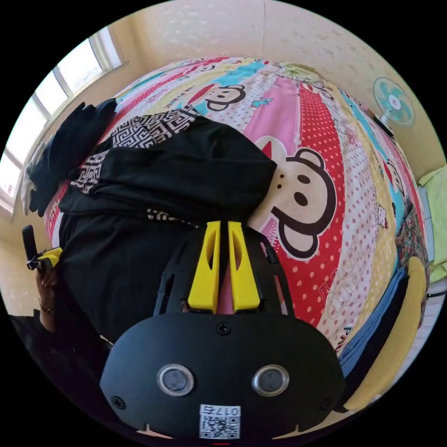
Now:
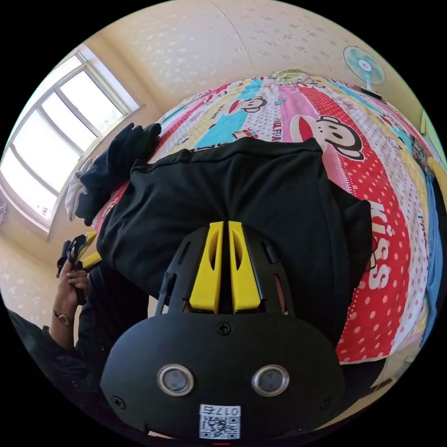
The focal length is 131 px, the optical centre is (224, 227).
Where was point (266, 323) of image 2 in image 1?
on the gripper
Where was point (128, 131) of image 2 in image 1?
[77, 113]
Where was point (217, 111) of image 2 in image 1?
[179, 96]
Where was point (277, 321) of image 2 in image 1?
on the gripper
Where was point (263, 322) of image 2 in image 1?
on the gripper
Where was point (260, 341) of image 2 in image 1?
on the gripper
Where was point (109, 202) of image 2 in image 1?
[55, 197]
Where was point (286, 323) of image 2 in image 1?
on the gripper
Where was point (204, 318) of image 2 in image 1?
on the gripper
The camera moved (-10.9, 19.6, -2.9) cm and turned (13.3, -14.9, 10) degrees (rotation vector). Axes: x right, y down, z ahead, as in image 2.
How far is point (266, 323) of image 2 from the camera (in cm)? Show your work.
In image 1: it moves with the camera, so can't triangulate
Depth by eye: about 4.5 cm
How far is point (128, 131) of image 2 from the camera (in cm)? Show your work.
In image 1: (77, 113)
Lens distortion: too large to triangulate
Depth by eye: about 45.1 cm
